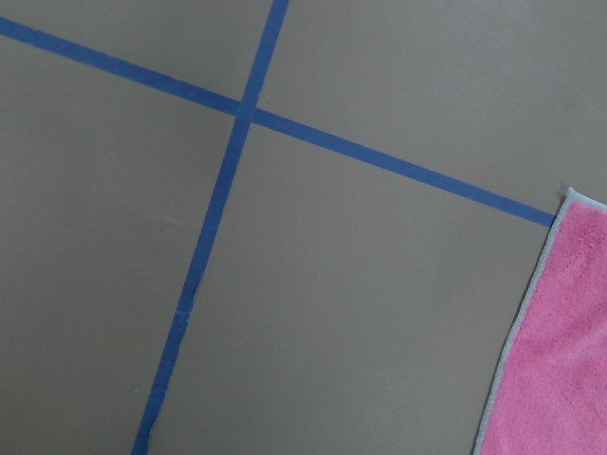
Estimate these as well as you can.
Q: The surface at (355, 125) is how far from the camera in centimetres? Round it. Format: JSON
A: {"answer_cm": 30}
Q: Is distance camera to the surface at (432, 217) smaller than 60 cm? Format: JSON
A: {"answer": true}
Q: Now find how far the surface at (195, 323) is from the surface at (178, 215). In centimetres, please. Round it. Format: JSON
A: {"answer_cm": 7}
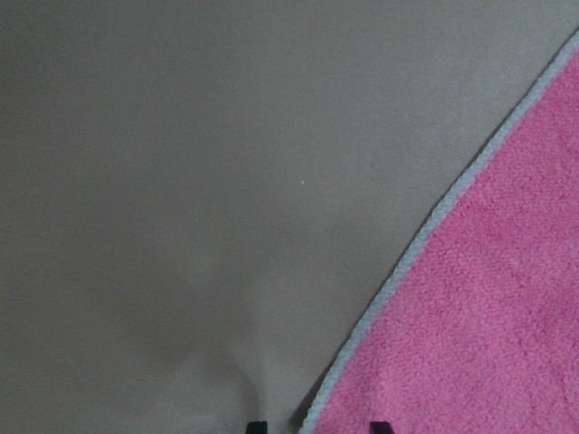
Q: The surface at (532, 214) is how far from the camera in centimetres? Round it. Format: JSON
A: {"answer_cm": 18}
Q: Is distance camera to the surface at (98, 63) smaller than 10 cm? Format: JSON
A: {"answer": false}
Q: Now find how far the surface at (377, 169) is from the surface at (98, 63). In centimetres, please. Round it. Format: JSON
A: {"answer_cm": 11}
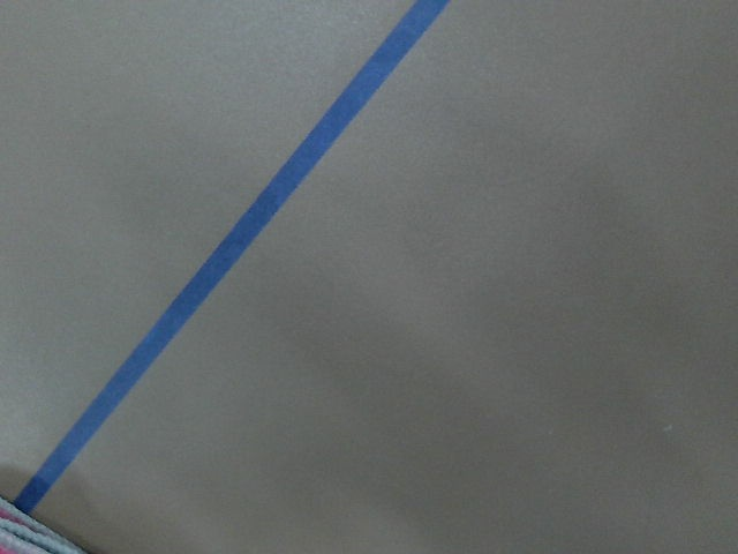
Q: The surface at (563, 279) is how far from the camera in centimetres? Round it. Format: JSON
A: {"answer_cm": 19}
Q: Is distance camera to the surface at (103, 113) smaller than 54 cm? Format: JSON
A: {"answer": true}
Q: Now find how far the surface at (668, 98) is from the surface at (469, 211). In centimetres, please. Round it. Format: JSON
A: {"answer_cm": 8}
